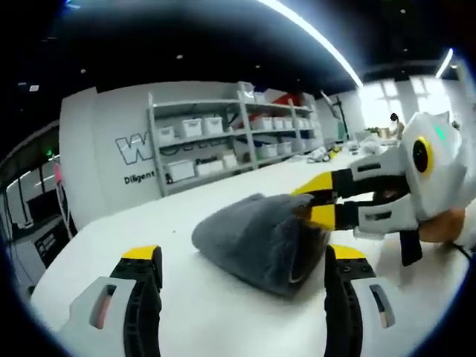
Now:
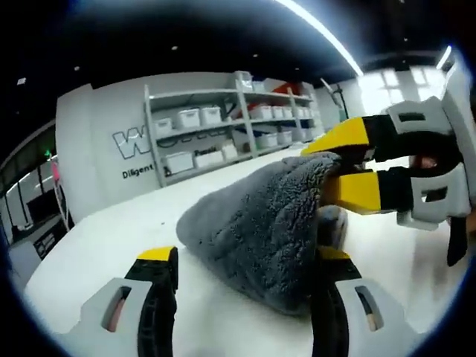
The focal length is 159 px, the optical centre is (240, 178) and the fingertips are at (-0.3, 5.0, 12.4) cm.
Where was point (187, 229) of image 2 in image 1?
[203, 239]
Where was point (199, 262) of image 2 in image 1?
[212, 264]
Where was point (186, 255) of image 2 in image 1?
[200, 259]
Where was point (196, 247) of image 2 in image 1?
[210, 252]
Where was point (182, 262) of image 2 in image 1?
[197, 265]
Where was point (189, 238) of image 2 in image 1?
[205, 245]
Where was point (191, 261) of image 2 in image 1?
[205, 264]
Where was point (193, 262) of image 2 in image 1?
[206, 264]
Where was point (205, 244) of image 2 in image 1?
[217, 250]
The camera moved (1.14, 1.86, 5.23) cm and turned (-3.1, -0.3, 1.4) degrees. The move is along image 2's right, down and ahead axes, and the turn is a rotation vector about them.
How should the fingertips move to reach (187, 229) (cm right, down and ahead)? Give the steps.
Same point in image 1: (203, 239)
Lens distortion: too large to triangulate
Depth ~ 17.2 cm
Right of the camera ~ -6.3 cm
Down from the camera ~ 6.0 cm
Offset = (right, down, depth) - fingertips = (-6.3, 6.0, 17.2) - (-0.3, 5.0, 12.4) = (-6.0, 1.0, 4.8) cm
Is that point where the fingertips would close? no
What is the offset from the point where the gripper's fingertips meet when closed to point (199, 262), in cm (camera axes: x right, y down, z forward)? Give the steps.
Same point in image 1: (212, 264)
Lens distortion: large, but it mostly cancels out here
Corrected for the turn = (212, 264) rotated by (3.1, 0.3, -1.4) degrees = (216, 254)
Shift in x = 216 - 199 = 17 px
Pixels from centre = 216 - 240 = -24 px
Depth = (focal length * move right - pixels from centre * move ahead) / shift = (159 * 1.14 - (-24) * 5.23) / 17 = (181.26 - (-125.52)) / 17 = 306.78 / 17 = 18.0 cm
Right of the camera ~ -5.3 cm
Down from the camera ~ 10.8 cm
Offset = (right, down, depth) - fingertips = (-5.3, 10.8, 18.0) - (-0.3, 5.0, 12.4) = (-5.0, 5.8, 5.6) cm
Is that point where the fingertips would close? no
